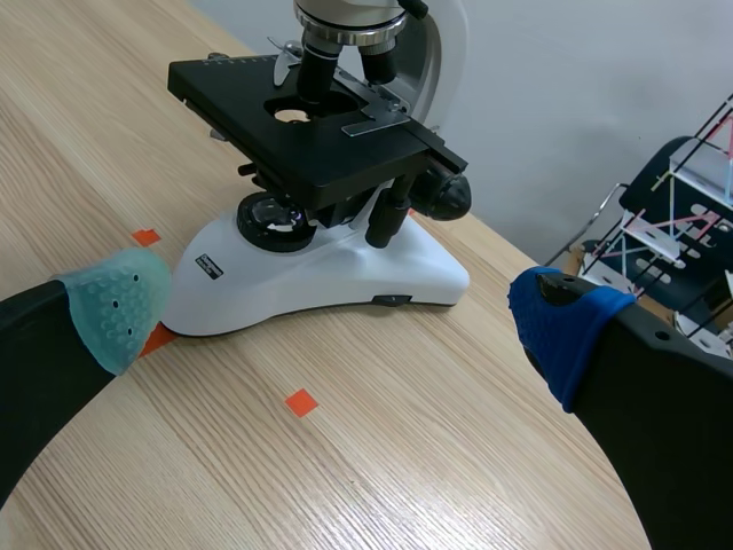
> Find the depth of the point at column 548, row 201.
Around 148.0 cm.
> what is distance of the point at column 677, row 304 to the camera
Around 123.0 cm.
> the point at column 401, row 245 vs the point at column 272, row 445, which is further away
The point at column 401, row 245.
